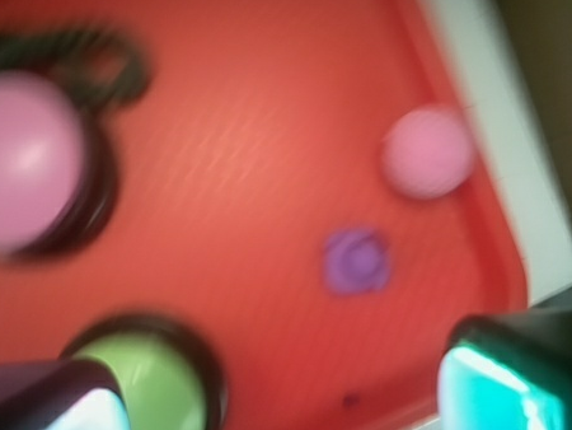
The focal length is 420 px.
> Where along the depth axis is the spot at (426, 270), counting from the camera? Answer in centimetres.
21.6 centimetres
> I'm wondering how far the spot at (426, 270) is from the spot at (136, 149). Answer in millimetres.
160 millimetres
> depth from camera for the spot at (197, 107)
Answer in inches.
8.3 inches
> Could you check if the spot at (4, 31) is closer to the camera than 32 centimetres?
Yes
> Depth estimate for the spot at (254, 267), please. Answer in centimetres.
21.0 centimetres
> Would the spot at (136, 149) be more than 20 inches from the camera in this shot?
No
